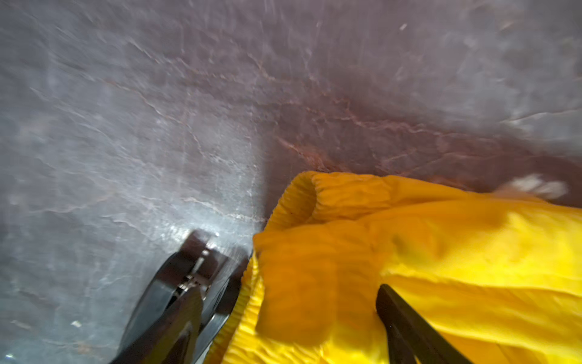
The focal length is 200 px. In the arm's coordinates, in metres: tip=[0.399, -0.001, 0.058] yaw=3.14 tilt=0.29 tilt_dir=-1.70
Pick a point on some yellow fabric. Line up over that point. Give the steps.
Yellow fabric: at (498, 268)
Spot straight below the gripper: (284, 247)
Error right in the picture ≈ 0.110 m
Error up in the picture ≈ 0.006 m, ignoring height (the point only appears below the landing spot because of the viewpoint)
Picture right, in the arm's axes = (cos(yaw), sin(yaw)) = (cos(3.14), sin(3.14)) = (-1.000, 0.002)
Picture up, in the arm's axes = (-sin(yaw), cos(yaw)) = (-0.002, -1.000)
Move = error right × picture right + error up × picture up = 0.110 × (-1.000, 0.002) + 0.006 × (-0.002, -1.000) = (-0.110, -0.006) m
New position = tip + move = (0.399, -0.001) + (-0.110, -0.006) = (0.289, -0.007) m
Distance to move = √((-0.110)² + (-0.006)²) = 0.110 m
Already lined up (within 0.02 m)? 0.110 ≥ 0.02, so no
